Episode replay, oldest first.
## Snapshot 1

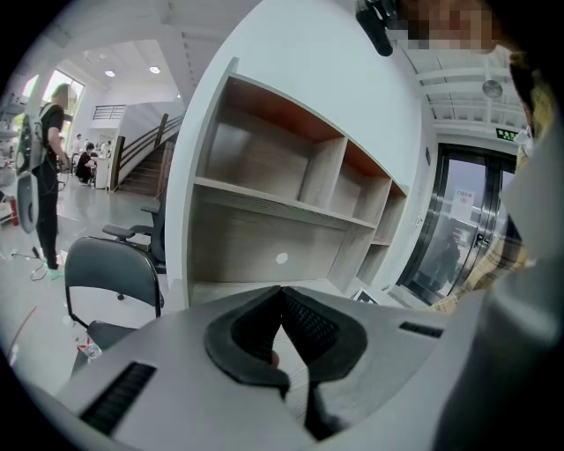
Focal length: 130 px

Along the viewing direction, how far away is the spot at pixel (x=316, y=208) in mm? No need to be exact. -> The camera is 322 millimetres from the spot at pixel (x=316, y=208).
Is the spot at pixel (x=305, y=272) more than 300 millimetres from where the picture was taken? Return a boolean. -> true
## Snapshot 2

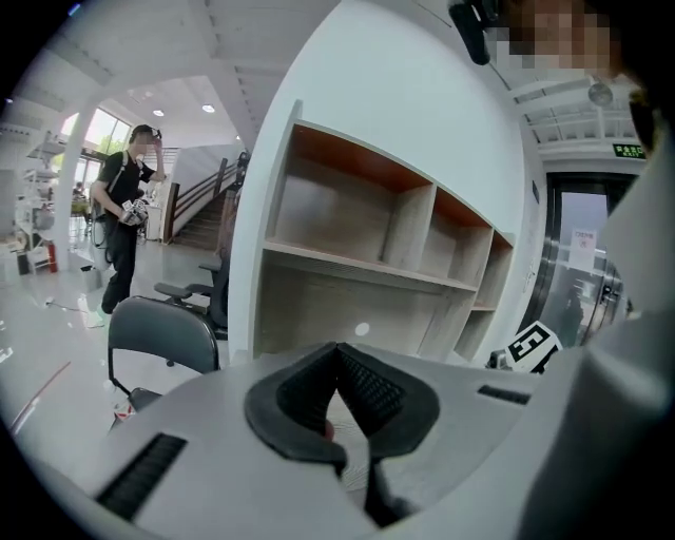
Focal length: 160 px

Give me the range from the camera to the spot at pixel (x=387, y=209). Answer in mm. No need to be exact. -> The spot at pixel (x=387, y=209) sits about 422 millimetres away.
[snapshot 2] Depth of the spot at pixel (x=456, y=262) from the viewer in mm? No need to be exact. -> Approximately 508 millimetres.
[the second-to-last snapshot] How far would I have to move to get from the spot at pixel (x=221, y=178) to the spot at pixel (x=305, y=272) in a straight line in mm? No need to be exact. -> They're about 507 millimetres apart.
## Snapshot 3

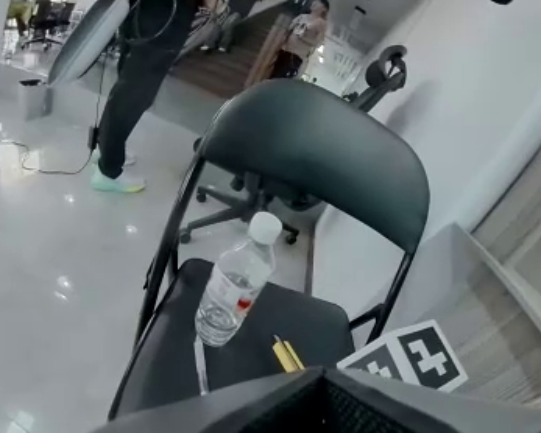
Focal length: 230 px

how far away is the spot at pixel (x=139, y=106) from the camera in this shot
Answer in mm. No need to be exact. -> I'd say 1002 millimetres.
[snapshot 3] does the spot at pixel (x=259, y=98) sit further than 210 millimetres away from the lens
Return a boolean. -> true
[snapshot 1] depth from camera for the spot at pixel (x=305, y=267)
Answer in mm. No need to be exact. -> It's roughly 568 millimetres from the lens.
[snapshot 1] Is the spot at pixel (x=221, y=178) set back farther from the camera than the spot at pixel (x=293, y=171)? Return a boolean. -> false
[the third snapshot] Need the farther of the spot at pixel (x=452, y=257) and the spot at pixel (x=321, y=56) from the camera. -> The spot at pixel (x=321, y=56) is farther.
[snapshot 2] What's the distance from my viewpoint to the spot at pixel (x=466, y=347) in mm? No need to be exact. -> That's 581 millimetres.
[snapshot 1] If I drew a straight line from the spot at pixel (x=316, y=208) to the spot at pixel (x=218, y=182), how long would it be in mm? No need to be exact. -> About 227 millimetres.
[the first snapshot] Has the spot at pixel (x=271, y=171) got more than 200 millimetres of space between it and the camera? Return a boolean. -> true
